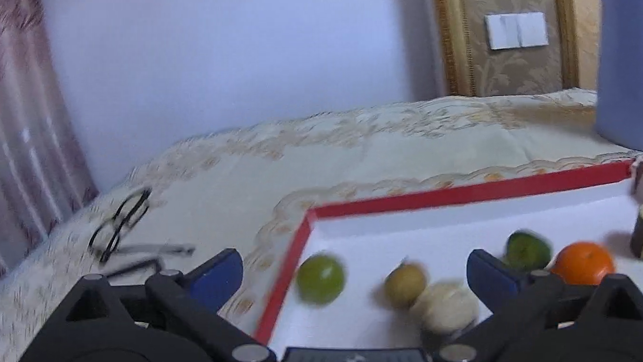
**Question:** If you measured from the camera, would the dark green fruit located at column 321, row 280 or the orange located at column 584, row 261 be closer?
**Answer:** The orange is the nearer one.

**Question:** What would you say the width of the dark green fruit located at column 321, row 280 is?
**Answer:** Best guess: 3.4 cm.

